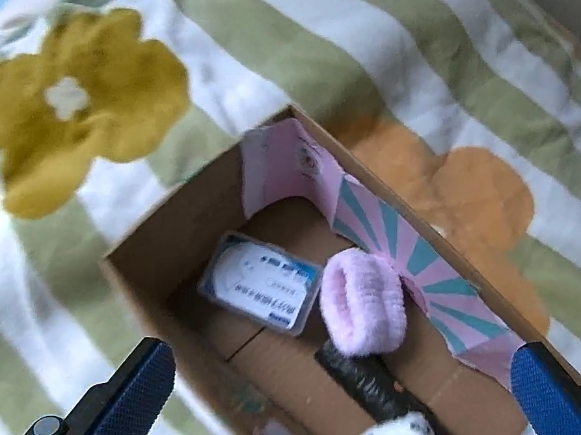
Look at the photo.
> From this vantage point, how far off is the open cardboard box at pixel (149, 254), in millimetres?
239 mm
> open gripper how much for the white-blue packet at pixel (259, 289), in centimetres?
5.4 cm
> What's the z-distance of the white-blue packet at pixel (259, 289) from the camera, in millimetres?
270 mm
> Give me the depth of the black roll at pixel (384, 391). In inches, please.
10.2 in
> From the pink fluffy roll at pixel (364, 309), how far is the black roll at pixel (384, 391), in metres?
0.060 m
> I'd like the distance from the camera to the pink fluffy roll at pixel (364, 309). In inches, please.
10.3 in
